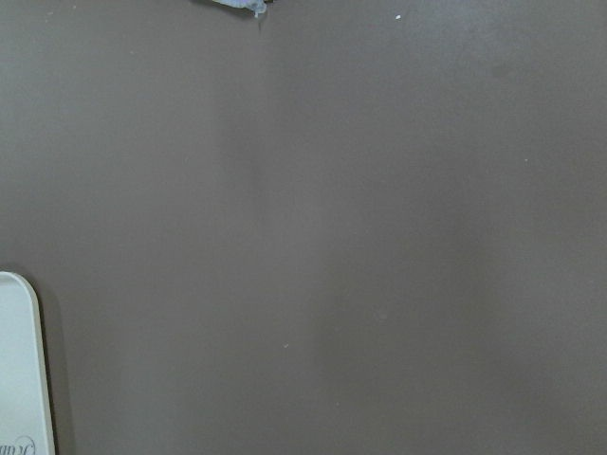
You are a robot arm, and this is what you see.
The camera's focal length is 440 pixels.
Q: Camera-to-point (509, 333) range?
A: 11.6 inches.
Q: In terms of distance to the camera, which is greater: point (4, 327) or point (369, 41)?
A: Point (4, 327).
Q: How far is point (455, 318) from where the picture was taken?
A: 12.0 inches.
